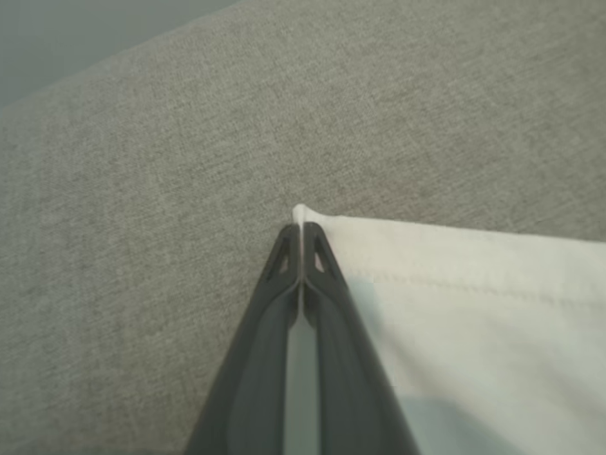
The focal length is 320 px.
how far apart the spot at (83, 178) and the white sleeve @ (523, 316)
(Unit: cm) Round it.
I get 15 cm.

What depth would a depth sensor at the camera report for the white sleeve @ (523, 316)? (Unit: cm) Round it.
I'd estimate 9 cm.

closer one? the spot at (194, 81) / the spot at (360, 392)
The spot at (360, 392) is in front.

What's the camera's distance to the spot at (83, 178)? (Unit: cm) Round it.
11 cm.

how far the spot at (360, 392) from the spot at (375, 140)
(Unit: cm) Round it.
Approximately 8 cm.

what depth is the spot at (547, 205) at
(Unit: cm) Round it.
Roughly 10 cm from the viewpoint.

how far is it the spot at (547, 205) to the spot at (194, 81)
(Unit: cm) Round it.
14 cm or so.

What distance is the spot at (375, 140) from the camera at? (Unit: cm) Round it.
11 cm from the camera.

